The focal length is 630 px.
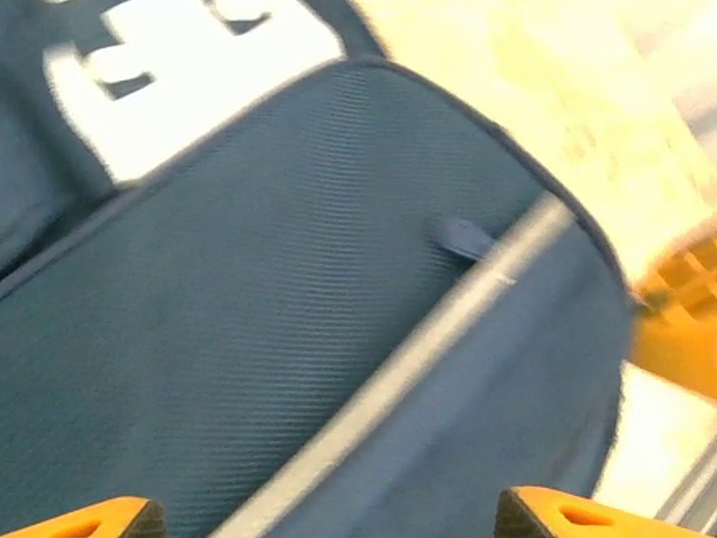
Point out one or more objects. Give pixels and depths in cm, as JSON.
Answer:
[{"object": "grey reflective strip", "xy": [374, 392], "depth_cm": 20.5}]

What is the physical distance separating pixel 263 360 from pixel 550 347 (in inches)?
3.98

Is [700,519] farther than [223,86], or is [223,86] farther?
[700,519]

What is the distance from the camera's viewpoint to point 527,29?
0.561 metres

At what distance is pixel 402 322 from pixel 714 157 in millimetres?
597

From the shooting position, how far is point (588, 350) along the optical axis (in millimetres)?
231

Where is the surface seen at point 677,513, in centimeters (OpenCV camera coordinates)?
(21.6, 16.5, 43.2)

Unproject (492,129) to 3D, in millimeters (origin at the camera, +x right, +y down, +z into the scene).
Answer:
(53, -55, 256)

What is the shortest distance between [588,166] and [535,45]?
0.380 feet

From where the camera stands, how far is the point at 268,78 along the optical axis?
0.816 ft

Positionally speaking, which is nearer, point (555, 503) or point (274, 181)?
point (555, 503)

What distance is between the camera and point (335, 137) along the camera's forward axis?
234mm

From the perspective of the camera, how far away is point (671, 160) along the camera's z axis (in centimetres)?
61.5

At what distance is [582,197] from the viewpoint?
513 millimetres

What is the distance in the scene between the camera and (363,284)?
0.731ft

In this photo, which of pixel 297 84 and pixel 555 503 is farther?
pixel 297 84

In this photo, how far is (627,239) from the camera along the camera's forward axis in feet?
1.728

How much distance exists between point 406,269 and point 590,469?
3.82 inches
